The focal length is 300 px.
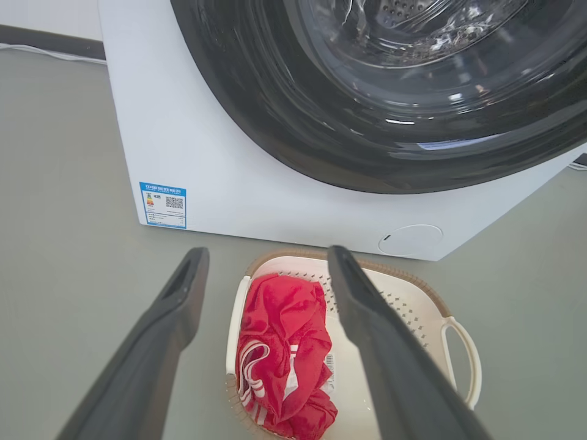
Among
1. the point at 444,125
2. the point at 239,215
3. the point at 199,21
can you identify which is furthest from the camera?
the point at 239,215

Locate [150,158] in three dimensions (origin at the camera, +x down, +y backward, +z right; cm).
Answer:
(-7.9, -37.3, -18.4)

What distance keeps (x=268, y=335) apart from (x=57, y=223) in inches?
15.71

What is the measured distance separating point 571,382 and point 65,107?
1.18 meters

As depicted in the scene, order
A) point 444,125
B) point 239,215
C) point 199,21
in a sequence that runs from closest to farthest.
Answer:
point 199,21
point 444,125
point 239,215

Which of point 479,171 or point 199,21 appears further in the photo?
point 479,171

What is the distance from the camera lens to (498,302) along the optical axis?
2.106 ft

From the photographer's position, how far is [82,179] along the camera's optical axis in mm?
529

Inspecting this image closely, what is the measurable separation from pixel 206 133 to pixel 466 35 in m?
0.29

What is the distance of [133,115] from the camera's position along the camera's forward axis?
1.049 ft

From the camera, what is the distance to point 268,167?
1.288ft

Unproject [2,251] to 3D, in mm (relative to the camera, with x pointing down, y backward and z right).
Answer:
(49, -422, -447)

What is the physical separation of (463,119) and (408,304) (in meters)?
0.27

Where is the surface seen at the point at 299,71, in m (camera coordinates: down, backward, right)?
(-0.145, -0.288, 0.005)

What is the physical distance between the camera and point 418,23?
299 mm

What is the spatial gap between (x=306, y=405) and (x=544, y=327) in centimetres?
56.5

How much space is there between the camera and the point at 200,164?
0.38 m

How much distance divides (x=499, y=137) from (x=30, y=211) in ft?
2.25

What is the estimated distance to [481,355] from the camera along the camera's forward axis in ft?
1.82

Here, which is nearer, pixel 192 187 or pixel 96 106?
pixel 192 187

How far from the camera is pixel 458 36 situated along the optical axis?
1.007 feet

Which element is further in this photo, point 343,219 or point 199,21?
point 343,219

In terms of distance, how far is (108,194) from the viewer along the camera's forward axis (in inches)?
20.65
